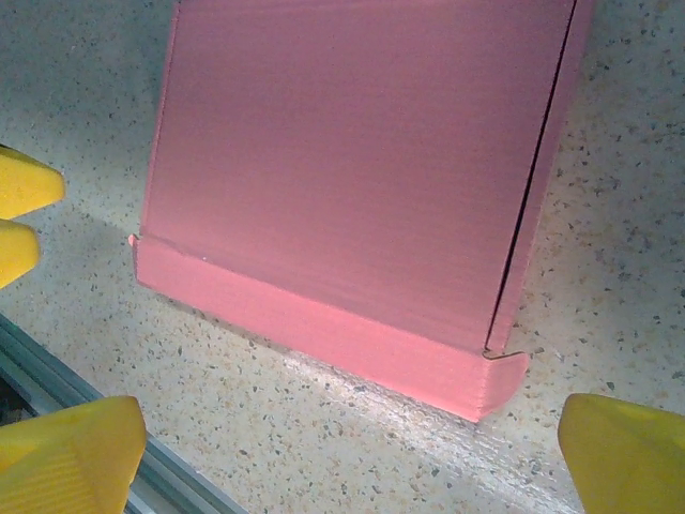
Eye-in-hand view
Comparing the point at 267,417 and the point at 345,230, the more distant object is the point at 267,417.
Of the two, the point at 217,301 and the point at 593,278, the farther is the point at 217,301.
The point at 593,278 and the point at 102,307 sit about 30.5 centimetres from each other.
